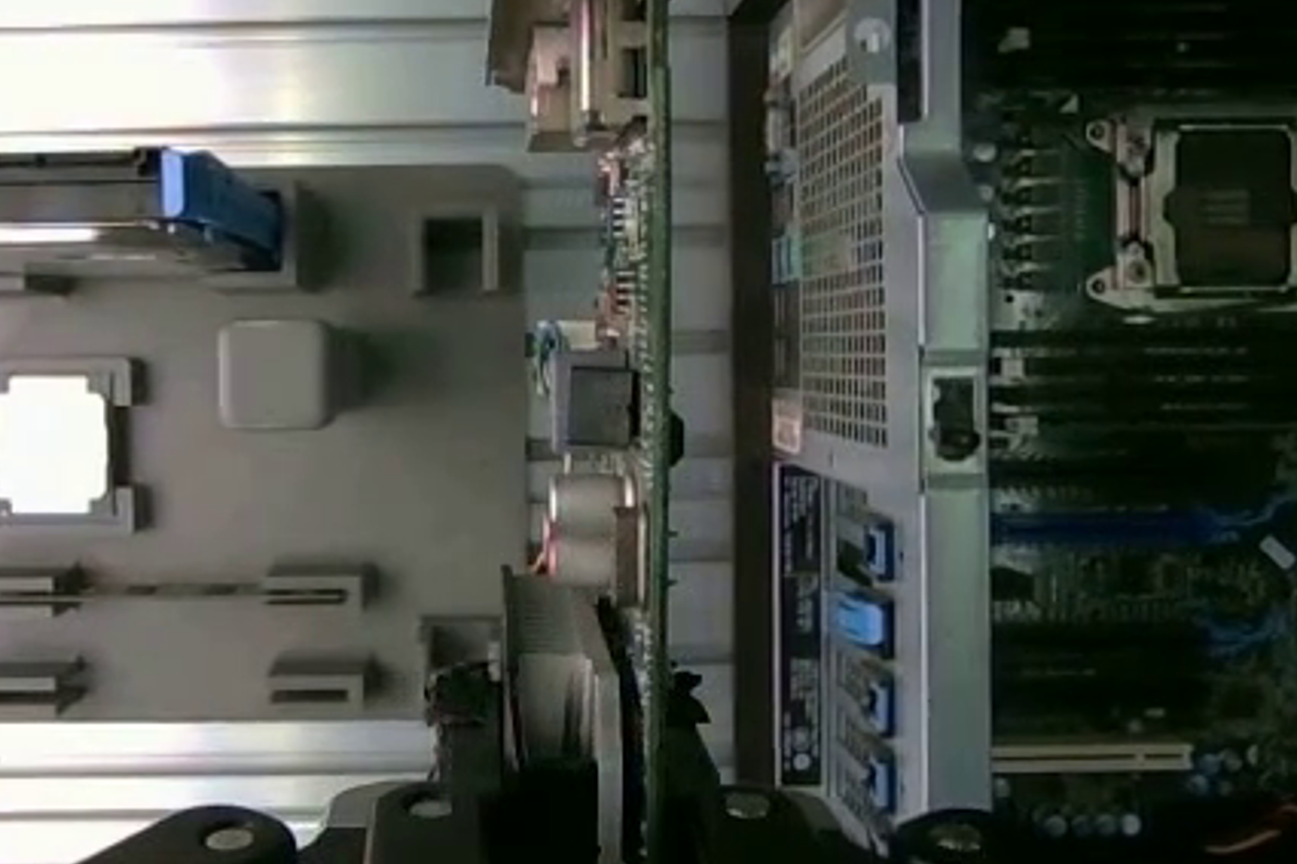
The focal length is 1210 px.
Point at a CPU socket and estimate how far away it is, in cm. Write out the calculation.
Pixel: (1228, 203)
Edges: (1222, 109), (1227, 307)
Size in pixels = √((1227 − 1222)² + (307 − 109)²) = 198 px
Physical size ≈ 7.2 cm
Distance = focal length × physical size ÷ size in pixels = 1210 × 7.2 ÷ 198 = 44.0 cm
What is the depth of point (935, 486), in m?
0.29
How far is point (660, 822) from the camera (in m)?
0.12
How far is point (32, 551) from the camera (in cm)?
44.7
